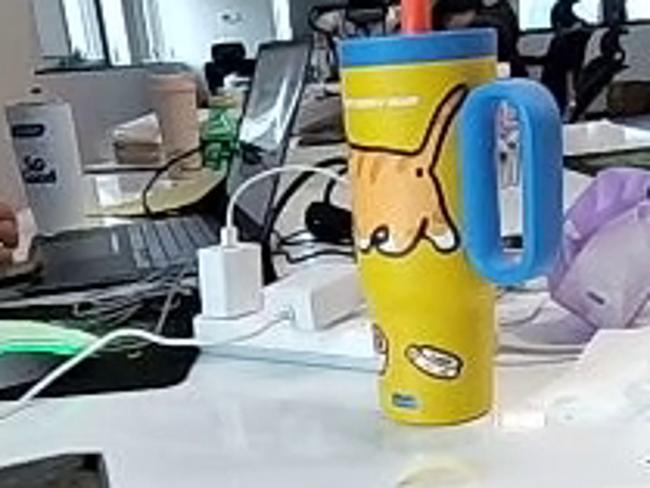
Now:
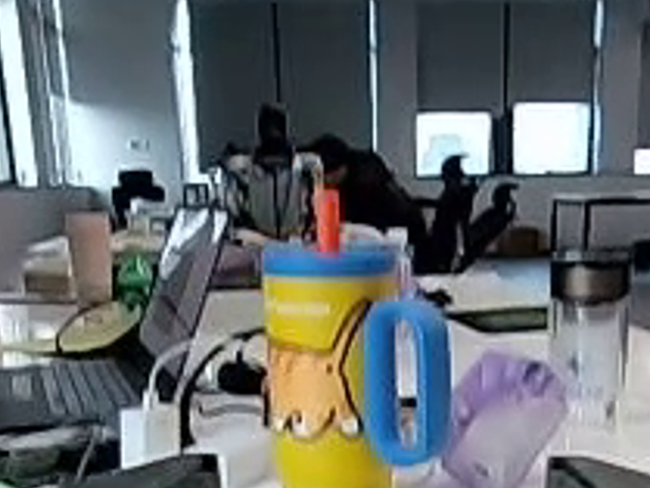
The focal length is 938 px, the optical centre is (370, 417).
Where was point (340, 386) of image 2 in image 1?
[432, 192]
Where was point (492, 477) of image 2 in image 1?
[610, 305]
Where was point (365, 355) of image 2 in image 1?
[461, 152]
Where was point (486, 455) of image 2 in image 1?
[603, 281]
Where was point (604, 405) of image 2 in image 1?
out of view
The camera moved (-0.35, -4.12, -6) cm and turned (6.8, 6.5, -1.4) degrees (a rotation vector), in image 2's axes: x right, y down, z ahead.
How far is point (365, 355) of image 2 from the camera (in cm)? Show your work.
In image 1: (461, 152)
Lens distortion: small
Corrected for the turn = (461, 152) rotated by (-6.8, -6.5, 1.4) degrees = (358, 271)
Parallax in y = 271 - 355 = -84 px
Pixels from centre = 271 - 417 = -146 px
Depth = (focal length * move down - pixels from centre * move ahead) / parallax = (938 * (-4.12) - (-146) * (-6)) / (-84) = (-3864.56 - 876) / (-84) = -4740.56 / (-84) = 56.4 cm
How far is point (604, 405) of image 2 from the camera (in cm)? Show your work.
In image 1: out of view, so can't triangulate
Depth by eye ~ 76.6 cm
